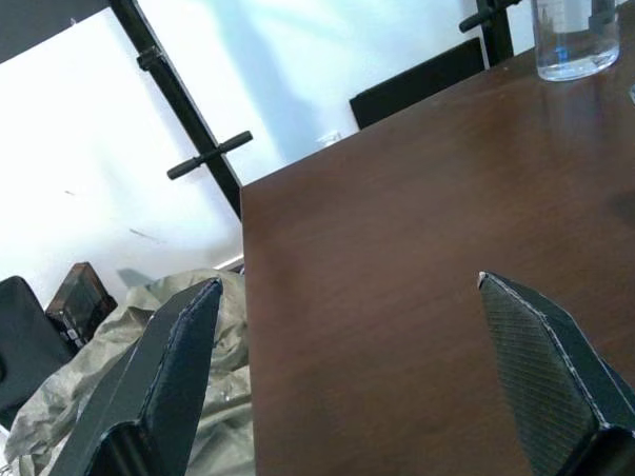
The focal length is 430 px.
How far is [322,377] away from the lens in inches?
10.48

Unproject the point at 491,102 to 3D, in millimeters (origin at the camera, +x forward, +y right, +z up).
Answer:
(477, 194, 151)

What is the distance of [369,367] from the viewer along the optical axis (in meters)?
0.257

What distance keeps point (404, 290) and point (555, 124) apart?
22.5 cm

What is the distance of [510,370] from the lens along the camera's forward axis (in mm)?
96

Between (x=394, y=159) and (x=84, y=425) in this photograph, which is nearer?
(x=84, y=425)

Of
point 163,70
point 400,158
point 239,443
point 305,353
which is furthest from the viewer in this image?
point 163,70

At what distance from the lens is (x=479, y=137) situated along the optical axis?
425 millimetres

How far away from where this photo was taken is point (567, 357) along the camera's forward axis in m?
0.074

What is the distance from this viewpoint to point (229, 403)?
691 mm

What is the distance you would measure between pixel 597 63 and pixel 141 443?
1.684 ft

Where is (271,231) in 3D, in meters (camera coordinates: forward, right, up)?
(0.452, -0.049, 0.007)

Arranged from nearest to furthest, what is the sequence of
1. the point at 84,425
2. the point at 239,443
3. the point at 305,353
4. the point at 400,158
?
the point at 84,425, the point at 305,353, the point at 400,158, the point at 239,443

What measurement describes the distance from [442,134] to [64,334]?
45.10 inches

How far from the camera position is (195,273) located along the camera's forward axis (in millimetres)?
932

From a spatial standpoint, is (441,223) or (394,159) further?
(394,159)

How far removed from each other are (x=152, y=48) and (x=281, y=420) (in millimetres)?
984

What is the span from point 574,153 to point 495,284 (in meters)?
0.303

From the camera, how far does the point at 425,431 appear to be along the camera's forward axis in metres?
0.210

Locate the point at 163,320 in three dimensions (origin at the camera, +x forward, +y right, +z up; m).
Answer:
(0.086, -0.031, -0.017)

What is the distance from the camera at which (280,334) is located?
31.7cm

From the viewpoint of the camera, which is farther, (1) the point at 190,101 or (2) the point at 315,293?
(1) the point at 190,101

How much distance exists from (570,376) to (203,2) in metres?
1.301
